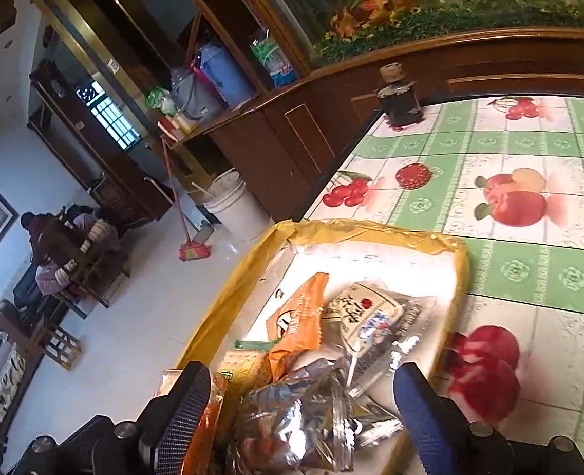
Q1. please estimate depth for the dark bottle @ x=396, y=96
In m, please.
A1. That's 0.421 m.

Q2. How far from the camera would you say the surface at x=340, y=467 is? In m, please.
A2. About 0.140 m from the camera.

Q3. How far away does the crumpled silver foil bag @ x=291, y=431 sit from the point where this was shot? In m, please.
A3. Roughly 0.151 m from the viewpoint.

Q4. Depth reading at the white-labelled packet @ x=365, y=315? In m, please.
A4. Depth: 0.187 m.

